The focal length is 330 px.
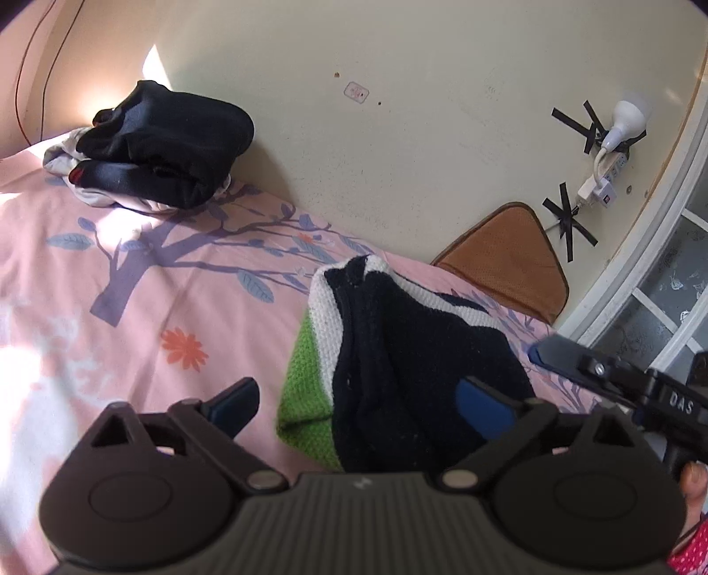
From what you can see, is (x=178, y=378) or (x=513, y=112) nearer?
(x=178, y=378)

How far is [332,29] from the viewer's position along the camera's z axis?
33.6 cm

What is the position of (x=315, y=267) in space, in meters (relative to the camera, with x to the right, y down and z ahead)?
(-0.051, -0.039, 0.357)

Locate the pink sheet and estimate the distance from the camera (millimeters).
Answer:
[132, 309], 171 millimeters

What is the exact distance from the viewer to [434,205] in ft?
1.72

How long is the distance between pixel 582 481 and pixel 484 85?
0.55m

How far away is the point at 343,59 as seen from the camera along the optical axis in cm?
36.7

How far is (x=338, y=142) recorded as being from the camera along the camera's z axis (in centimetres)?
43.9

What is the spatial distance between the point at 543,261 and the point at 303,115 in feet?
1.76

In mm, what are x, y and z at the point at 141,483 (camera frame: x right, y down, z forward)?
(-45, 37, 48)

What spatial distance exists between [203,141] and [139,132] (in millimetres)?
70

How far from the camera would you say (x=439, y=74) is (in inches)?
15.55

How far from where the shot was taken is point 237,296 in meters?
0.24

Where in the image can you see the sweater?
[399, 354]

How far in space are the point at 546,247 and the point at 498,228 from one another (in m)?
0.14

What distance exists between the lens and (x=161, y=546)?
0.115ft

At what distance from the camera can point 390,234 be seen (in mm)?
541

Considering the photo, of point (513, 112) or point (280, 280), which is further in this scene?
point (513, 112)

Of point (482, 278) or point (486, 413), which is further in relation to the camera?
point (482, 278)
